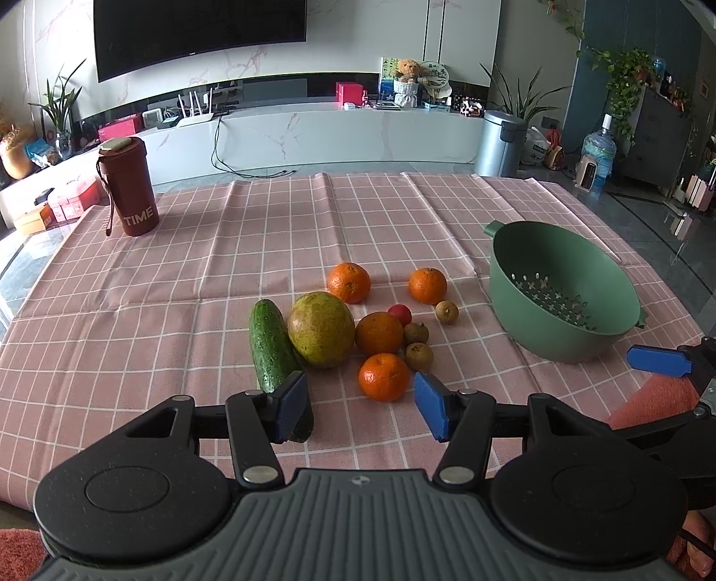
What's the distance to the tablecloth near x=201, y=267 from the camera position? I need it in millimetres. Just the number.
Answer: 409
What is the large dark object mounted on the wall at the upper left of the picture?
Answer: It is a flat-screen television.
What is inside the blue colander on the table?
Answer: The colander is green rather than blue, and it appears to be empty.
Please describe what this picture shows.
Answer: A robot with black arms and blue-tipped grippers faces a table covered with a pink checked cloth, on which lie assorted fruit, a cucumber, a colander and a dark red tumbler, with a television and a long white cabinet in the room behind.
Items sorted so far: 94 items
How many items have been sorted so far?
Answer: So far, 94 items have been sorted.
